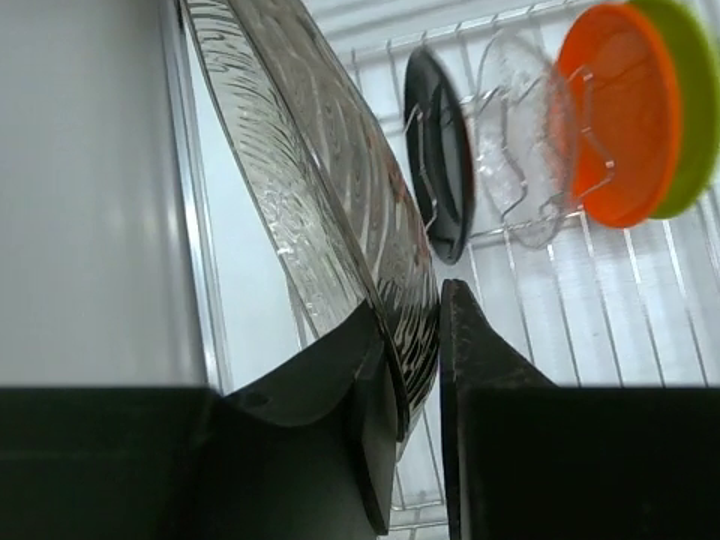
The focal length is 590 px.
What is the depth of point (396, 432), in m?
0.128
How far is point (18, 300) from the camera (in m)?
0.343
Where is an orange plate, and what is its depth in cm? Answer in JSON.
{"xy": [623, 108], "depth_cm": 38.4}
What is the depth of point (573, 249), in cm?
47.4
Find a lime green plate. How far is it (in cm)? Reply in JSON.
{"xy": [692, 84], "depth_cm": 34.4}
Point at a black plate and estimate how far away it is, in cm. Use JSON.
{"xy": [437, 152], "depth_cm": 39.8}
